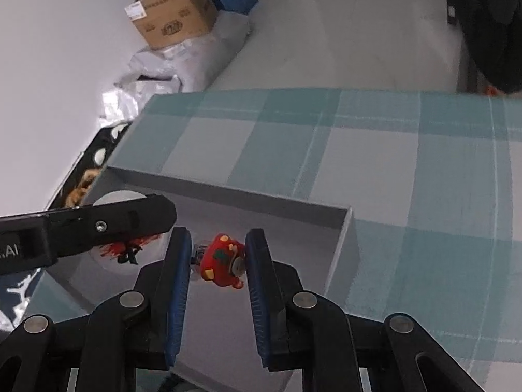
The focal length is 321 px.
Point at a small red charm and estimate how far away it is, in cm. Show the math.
Position in the image: (222, 256)
Edge pixels: (216, 285), (235, 239)
Size in the image = sqrt((235 - 216)^2 + (285 - 239)^2) = 50 px
Physical size ≈ 1.9 cm
Distance from the camera = focal length * physical size / size in the image = 321 * 1.9 / 50 = 12.2 cm
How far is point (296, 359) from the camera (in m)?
0.065
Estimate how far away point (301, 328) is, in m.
0.071
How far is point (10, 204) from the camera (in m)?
0.886
